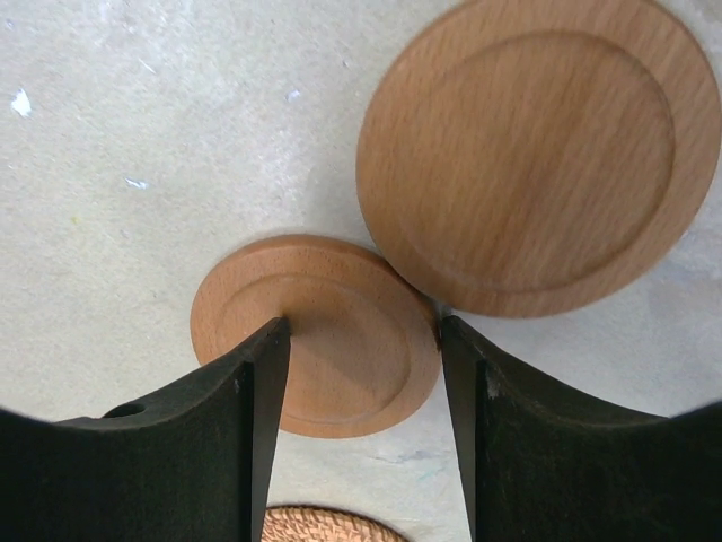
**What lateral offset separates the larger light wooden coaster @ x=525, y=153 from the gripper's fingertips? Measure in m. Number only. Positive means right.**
+0.04

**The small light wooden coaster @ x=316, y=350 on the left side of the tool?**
Yes

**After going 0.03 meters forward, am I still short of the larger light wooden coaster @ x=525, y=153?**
No

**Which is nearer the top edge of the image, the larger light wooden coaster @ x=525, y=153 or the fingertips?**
The larger light wooden coaster @ x=525, y=153

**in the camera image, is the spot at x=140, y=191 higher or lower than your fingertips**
Higher

